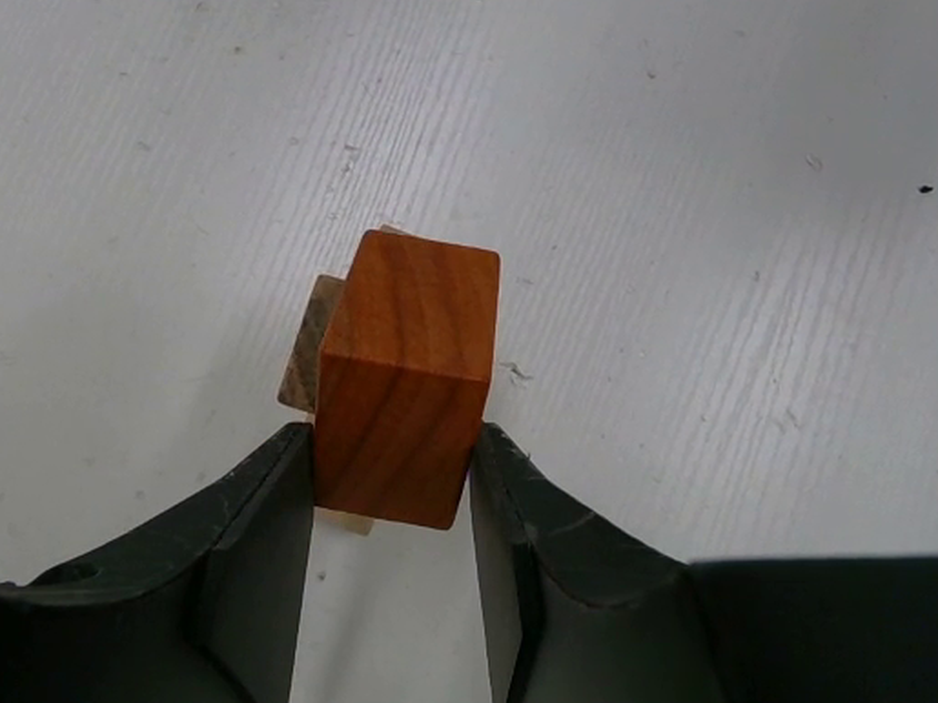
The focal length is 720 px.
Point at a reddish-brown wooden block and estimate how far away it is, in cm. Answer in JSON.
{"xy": [405, 356], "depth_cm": 12.3}
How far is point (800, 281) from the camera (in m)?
0.227
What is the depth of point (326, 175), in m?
0.231
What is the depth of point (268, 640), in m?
0.102
